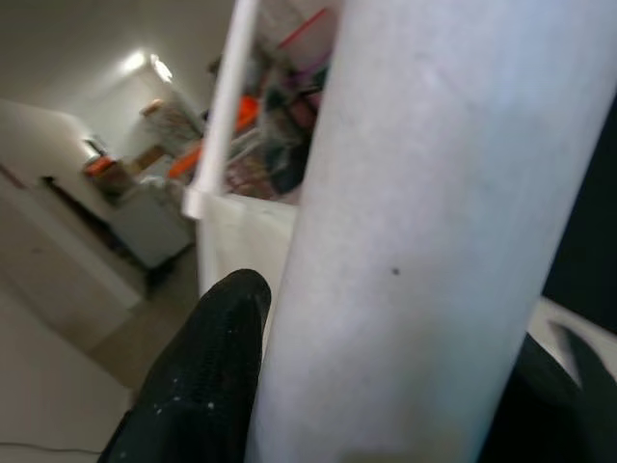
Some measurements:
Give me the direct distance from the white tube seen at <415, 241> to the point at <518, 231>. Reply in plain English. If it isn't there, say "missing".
Roughly 14 mm in a straight line.

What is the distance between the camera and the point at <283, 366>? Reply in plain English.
The point at <283, 366> sits about 64 mm away.

